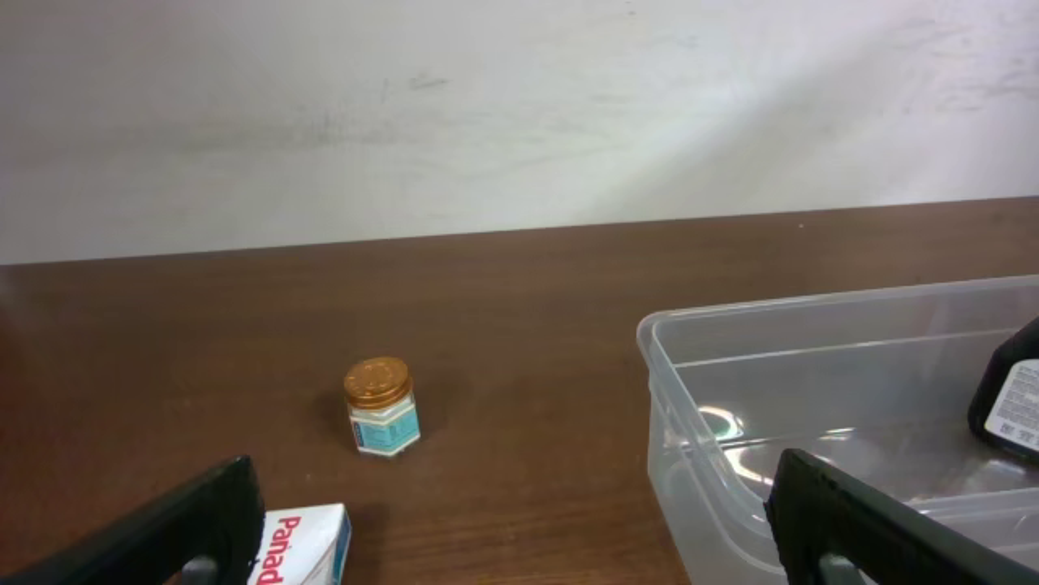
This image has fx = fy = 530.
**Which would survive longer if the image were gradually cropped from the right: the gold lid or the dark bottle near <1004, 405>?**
the gold lid

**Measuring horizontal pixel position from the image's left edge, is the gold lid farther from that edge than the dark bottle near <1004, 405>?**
no

